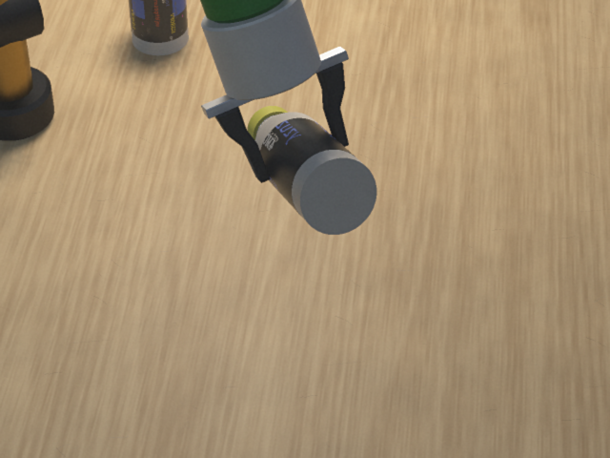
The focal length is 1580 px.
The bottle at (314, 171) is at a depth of 33.6 inches.
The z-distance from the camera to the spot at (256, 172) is 35.7 inches.
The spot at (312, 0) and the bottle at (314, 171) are 28.7 inches apart.
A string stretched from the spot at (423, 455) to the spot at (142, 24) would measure 21.2 inches.
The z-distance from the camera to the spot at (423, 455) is 45.2 inches.
